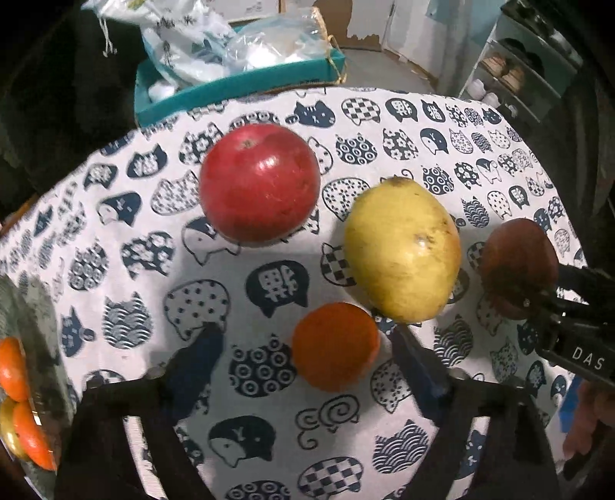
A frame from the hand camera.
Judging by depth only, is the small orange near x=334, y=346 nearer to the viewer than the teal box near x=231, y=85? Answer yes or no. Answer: yes
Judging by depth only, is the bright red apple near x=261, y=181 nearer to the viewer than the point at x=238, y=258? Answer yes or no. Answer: yes
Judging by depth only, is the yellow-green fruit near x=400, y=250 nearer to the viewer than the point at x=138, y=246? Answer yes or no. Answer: yes
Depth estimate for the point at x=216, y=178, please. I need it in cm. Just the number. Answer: 10.7
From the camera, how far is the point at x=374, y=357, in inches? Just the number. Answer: 4.2
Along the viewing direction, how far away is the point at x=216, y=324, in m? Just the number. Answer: 0.130
